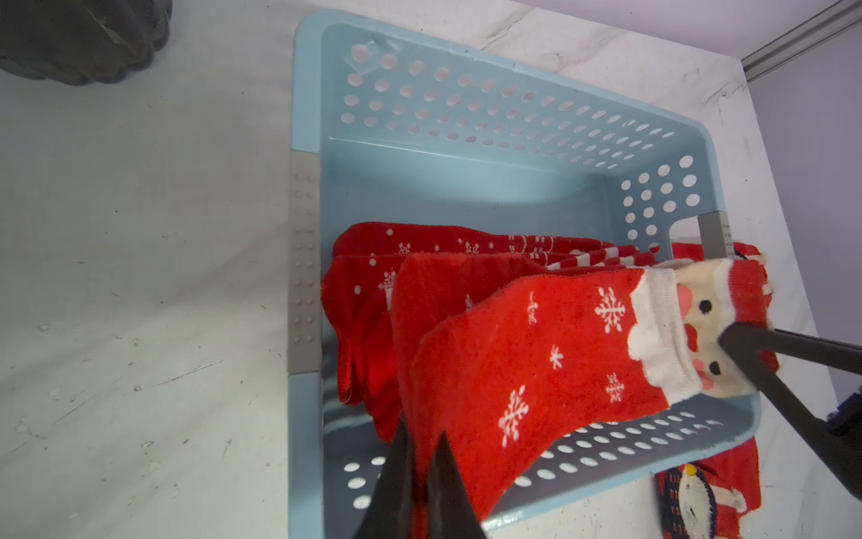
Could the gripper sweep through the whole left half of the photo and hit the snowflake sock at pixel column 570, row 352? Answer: no
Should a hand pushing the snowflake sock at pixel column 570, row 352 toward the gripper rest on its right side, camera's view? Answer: yes
